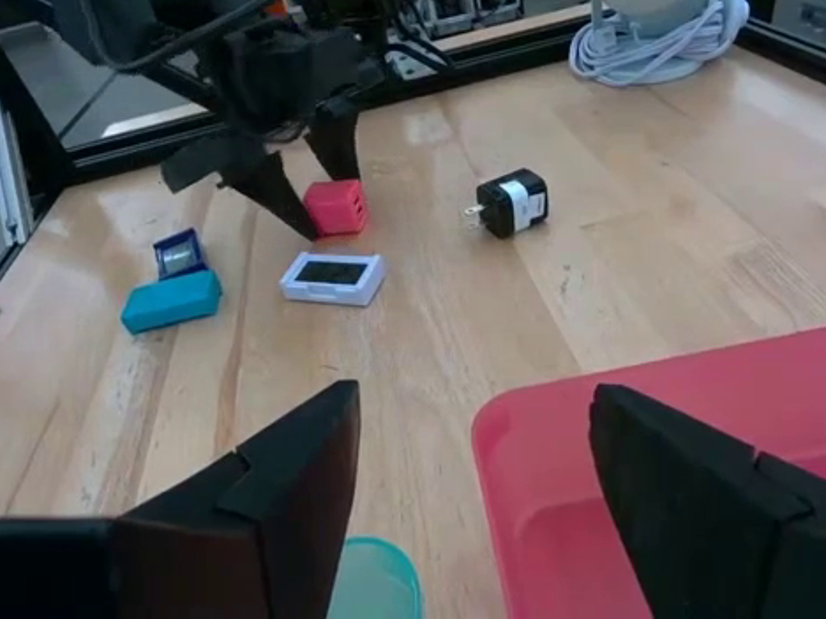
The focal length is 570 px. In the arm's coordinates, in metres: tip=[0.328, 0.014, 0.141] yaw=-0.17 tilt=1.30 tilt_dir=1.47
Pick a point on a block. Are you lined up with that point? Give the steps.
Block: at (173, 300)
Going straight down, the gripper lands: below the image
Gap right in the image: about -0.205 m
Gap up in the image: about 0.231 m
Image right, in the arm's axes = (cos(yaw), sin(yaw)) = (cos(-0.17), sin(-0.17)) = (0.986, -0.169)
Image up, in the arm's axes = (-sin(yaw), cos(yaw)) = (0.169, 0.986)
Move = gap right * image right + gap up * image up = -0.205 * (0.986, -0.169) + 0.231 * (0.169, 0.986) = (-0.163, 0.262) m
Goal = tip + move = (0.328, 0.014) + (-0.163, 0.262) = (0.165, 0.276) m
Length of the move = sqrt((-0.163)^2 + 0.262^2) = 0.309 m
Lined up (within 0.02 m)? 0.309 >= 0.02, so no
